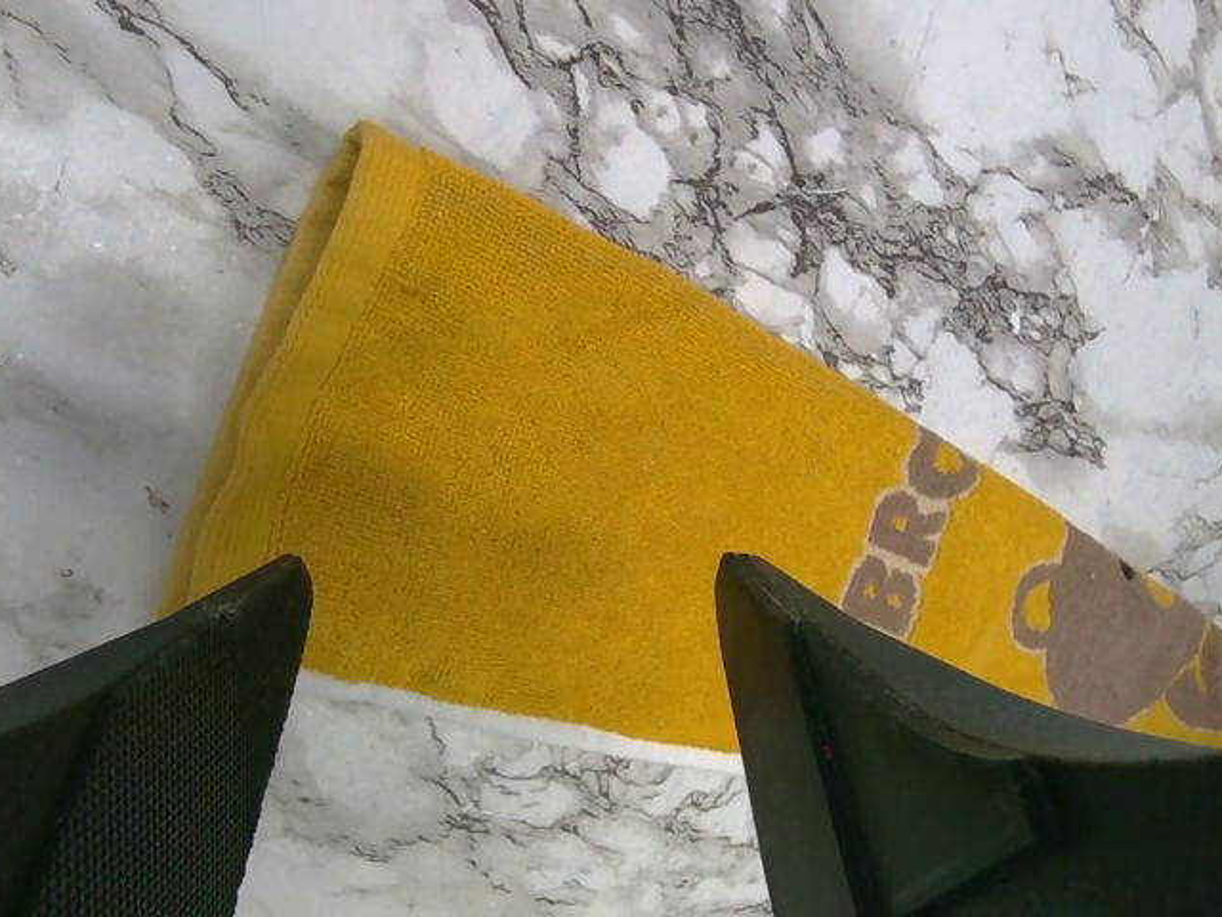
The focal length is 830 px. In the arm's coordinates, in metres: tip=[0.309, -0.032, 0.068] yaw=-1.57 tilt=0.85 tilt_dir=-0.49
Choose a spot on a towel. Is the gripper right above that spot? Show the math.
Towel: at (518, 430)
Spot straight below the gripper: (413, 517)
Gap right in the picture ≈ 0.027 m
Gap up in the picture ≈ 0.019 m
Picture right, in the arm's axes = (cos(yaw), sin(yaw)) = (cos(-1.57), sin(-1.57)) = (0.001, -1.000)
Picture up, in the arm's axes = (-sin(yaw), cos(yaw)) = (1.000, 0.001)
Move = gap right × picture right + gap up × picture up = 0.027 × (0.001, -1.000) + 0.019 × (1.000, 0.001) = (0.019, -0.027) m
Goal = tip + move = (0.309, -0.032) + (0.019, -0.027) = (0.328, -0.059) m
Length of the move = √(0.019² + (-0.027)²) = 0.033 m
Lined up (within 0.02 m)? 0.033 ≥ 0.02, so no
